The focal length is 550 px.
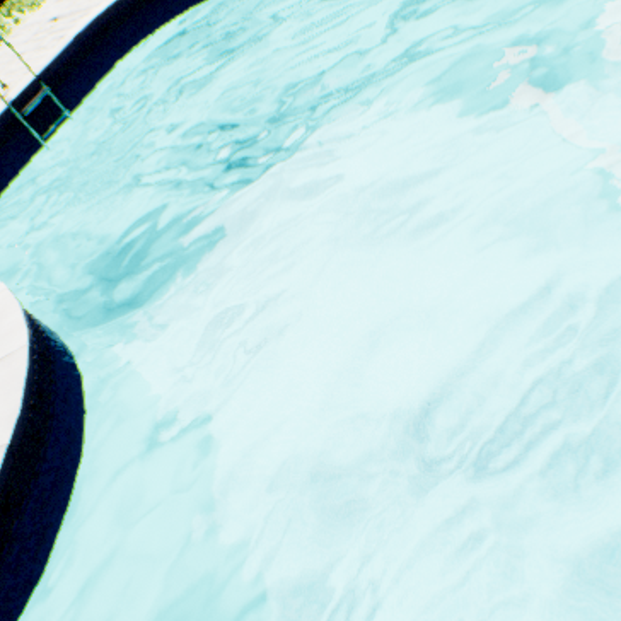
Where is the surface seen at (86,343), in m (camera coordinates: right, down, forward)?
(-3.44, 0.59, 8.95)

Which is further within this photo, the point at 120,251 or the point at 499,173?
the point at 120,251

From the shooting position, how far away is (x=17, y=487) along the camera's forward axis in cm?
401

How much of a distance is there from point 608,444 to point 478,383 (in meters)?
1.41

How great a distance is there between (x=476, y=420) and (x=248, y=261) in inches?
179

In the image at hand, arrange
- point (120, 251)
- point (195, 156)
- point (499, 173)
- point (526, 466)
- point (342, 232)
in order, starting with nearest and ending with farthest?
point (526, 466) → point (499, 173) → point (342, 232) → point (120, 251) → point (195, 156)

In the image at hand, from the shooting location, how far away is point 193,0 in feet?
35.0

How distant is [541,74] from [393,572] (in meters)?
7.24

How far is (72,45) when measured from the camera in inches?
383

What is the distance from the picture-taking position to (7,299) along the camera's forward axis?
5273 mm

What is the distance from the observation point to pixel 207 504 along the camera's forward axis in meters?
6.05

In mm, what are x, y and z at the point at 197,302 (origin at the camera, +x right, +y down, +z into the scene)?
(-1639, -55, 8455)

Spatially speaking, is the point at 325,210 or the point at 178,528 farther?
the point at 325,210

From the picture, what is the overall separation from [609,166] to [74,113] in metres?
8.21

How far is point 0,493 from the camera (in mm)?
3888

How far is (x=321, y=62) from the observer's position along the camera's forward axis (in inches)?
437

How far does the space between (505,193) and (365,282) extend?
7.17 feet

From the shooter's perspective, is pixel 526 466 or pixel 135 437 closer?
pixel 526 466

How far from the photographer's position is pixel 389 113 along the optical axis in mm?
9553

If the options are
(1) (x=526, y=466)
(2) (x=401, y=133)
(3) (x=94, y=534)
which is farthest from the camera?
(2) (x=401, y=133)

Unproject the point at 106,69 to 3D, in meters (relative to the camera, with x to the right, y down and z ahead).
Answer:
(-3.37, -3.99, 10.30)

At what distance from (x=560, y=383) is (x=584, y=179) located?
108 inches

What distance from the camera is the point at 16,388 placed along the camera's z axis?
172 inches
